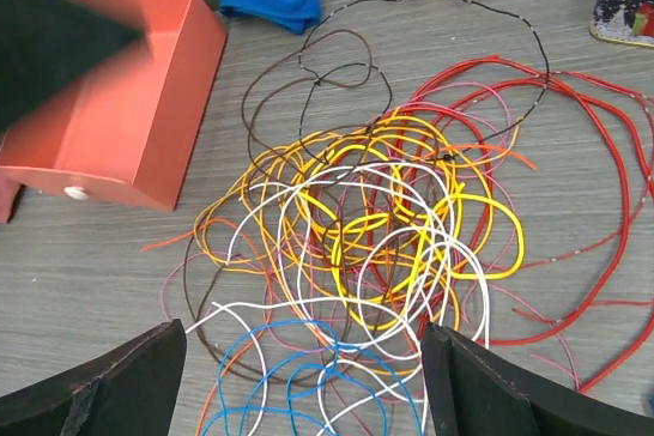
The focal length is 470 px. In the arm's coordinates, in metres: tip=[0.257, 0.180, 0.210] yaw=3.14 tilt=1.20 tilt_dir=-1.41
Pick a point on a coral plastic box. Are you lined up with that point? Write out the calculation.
Coral plastic box: at (111, 139)
Spot straight below the gripper: (418, 384)
Offset right in the image ≈ -0.296 m
Offset up in the image ≈ 0.254 m
Image right, in the arm's axes = (cos(yaw), sin(yaw)) = (cos(3.14), sin(3.14)) = (-1.000, 0.002)
Image up, in the arm's axes = (-sin(yaw), cos(yaw)) = (-0.002, -1.000)
Move = offset right · image right + offset up · image up = -0.296 · (-1.000, 0.002) + 0.254 · (-0.002, -1.000) = (0.295, -0.255) m
New position = tip + move = (0.257, 0.180) + (0.295, -0.255) = (0.552, -0.075) m
Distance to move = √(0.295² + (-0.255)²) = 0.390 m
Lined up (within 0.02 m)? 0.390 ≥ 0.02, so no
